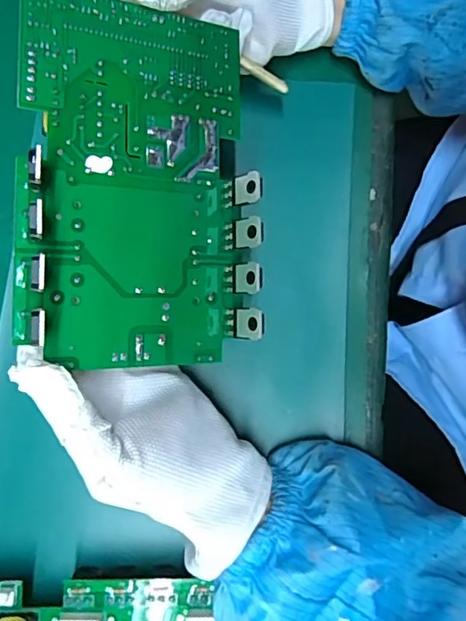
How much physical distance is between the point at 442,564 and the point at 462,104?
0.29 metres

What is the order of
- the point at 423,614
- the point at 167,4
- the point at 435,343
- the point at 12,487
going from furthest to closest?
the point at 435,343 → the point at 12,487 → the point at 423,614 → the point at 167,4

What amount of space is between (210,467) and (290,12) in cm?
26.4

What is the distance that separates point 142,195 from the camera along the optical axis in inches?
10.01

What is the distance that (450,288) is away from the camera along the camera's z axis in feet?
1.34

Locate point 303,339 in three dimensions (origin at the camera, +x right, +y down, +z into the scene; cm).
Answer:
(4.3, 1.6, 35.2)

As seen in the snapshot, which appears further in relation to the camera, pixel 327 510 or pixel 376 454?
pixel 376 454

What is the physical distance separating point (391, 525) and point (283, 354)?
11.1cm

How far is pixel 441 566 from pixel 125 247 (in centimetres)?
23.5

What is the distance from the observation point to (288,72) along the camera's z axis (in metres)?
0.36

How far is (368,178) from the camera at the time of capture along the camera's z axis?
0.36 metres

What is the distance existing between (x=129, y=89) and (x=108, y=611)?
0.27 metres

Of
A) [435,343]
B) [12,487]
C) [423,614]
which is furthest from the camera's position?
[435,343]

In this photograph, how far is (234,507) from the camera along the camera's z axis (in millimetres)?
271

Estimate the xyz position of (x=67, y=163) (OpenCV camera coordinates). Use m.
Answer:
(-0.078, -0.069, 0.234)

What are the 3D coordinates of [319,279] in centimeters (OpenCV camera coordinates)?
(5.3, -2.2, 35.0)

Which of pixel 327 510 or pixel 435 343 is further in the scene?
pixel 435 343

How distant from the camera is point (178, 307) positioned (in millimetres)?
265

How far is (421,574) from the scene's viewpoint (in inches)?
12.06

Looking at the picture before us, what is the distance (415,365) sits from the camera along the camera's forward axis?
462 millimetres

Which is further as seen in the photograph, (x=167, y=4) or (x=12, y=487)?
(x=12, y=487)

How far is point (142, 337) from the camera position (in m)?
0.26

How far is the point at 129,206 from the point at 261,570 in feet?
0.60
